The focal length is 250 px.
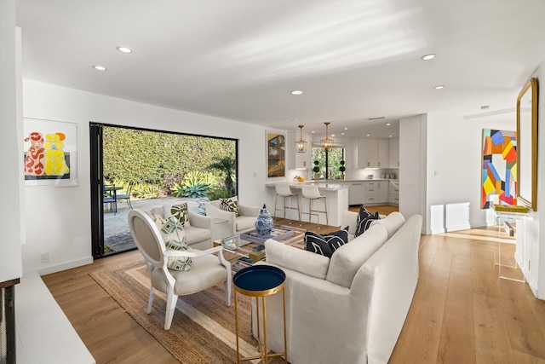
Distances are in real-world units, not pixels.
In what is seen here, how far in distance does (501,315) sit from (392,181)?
7.23 meters

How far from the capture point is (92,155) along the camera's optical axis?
3645 mm

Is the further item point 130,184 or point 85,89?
point 130,184

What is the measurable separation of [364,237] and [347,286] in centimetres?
49

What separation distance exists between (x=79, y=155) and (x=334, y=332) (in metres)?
3.88

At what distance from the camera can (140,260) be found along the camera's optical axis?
12.2 feet

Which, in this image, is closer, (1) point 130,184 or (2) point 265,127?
(1) point 130,184

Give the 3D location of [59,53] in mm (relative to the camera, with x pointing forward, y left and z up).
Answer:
(2398, 2032, 1225)

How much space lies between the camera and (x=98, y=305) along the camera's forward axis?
2527 millimetres

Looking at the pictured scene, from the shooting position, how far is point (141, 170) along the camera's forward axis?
5.50m

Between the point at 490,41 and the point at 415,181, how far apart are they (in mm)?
3662

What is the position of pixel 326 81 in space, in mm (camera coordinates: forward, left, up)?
(3133, -673, 1250)

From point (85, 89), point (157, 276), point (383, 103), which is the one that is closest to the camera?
point (157, 276)

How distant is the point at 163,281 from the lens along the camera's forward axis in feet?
7.13

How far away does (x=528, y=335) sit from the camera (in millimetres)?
2070

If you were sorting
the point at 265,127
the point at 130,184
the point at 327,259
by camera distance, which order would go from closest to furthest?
the point at 327,259
the point at 130,184
the point at 265,127

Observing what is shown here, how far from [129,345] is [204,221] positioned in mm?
2057

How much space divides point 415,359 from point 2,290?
8.26 feet

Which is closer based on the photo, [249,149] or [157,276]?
[157,276]

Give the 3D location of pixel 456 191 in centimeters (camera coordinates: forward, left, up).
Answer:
(546, -400, -20)

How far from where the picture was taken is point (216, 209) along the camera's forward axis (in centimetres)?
425

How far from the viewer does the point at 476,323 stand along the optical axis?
2.23m

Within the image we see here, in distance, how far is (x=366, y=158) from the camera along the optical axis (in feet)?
29.5
